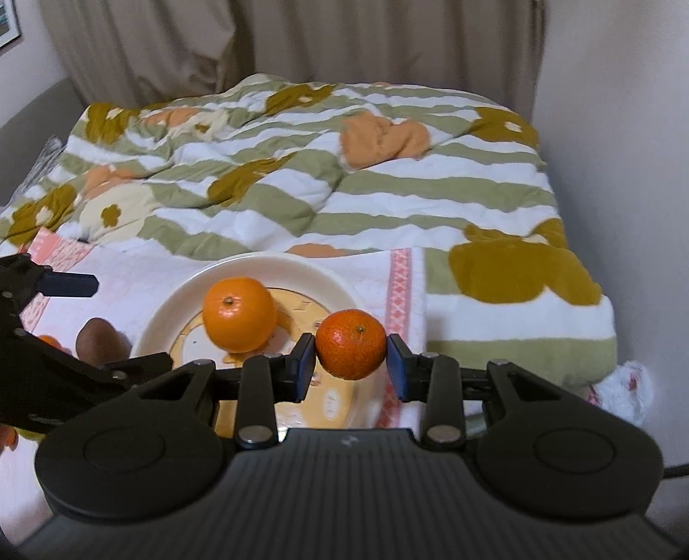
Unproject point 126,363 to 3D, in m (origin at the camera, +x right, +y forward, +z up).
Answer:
(-0.118, 0.136, -0.053)

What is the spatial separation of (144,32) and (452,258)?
145.3 centimetres

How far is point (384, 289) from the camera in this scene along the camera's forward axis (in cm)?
27.7

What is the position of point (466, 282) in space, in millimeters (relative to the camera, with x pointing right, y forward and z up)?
(157, 407, -24)

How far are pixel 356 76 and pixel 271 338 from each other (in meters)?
1.216

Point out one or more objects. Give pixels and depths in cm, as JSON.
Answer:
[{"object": "plate", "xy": [168, 310], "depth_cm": 24.8}, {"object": "big orange", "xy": [239, 312], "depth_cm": 21.6}]

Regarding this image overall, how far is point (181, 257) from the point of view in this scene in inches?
21.17

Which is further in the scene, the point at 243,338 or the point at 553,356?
the point at 553,356

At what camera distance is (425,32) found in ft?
3.082

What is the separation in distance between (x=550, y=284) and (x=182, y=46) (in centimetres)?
146.5

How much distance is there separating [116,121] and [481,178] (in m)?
1.170

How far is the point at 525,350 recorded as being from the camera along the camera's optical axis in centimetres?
33.4

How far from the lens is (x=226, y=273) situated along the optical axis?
267mm

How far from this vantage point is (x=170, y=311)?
249 millimetres

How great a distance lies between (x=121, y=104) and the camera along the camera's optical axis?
117.4 cm

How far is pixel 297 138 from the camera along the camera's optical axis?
0.779m

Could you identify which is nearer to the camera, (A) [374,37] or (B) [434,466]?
(B) [434,466]

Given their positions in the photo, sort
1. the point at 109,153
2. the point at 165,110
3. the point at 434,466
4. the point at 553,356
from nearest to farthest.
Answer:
the point at 434,466 → the point at 553,356 → the point at 109,153 → the point at 165,110
